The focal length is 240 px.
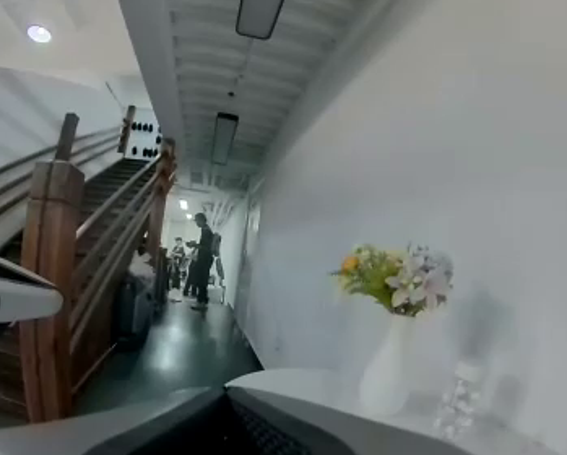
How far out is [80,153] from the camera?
2.80 m

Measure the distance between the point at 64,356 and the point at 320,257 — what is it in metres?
1.39

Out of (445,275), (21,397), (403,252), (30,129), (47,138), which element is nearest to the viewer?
(445,275)

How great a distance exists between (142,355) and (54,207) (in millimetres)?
1848

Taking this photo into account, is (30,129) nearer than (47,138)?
Yes

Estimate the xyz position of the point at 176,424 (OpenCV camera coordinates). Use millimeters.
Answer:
(-33, 65, 60)

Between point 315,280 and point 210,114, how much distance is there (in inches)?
92.11

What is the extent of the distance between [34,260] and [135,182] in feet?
4.61

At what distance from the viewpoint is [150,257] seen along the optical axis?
2325 millimetres

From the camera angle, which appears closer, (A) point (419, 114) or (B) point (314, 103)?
(A) point (419, 114)

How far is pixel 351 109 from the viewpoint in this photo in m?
1.36

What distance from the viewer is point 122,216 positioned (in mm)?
1550

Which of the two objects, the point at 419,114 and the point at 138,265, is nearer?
the point at 419,114

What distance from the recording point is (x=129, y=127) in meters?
4.32

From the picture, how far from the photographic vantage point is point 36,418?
499 millimetres

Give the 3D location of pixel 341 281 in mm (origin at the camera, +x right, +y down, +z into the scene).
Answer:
(119, 106, 491)

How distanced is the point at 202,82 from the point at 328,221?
1.86m

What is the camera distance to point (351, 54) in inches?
55.51

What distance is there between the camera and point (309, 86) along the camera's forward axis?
2134 mm

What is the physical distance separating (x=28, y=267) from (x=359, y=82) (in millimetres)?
1787

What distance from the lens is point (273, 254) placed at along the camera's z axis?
7.800ft

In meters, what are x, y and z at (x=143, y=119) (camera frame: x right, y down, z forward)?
(-2.757, -2.346, 4.450)

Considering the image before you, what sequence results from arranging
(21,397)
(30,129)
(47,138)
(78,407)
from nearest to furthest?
(21,397), (78,407), (30,129), (47,138)
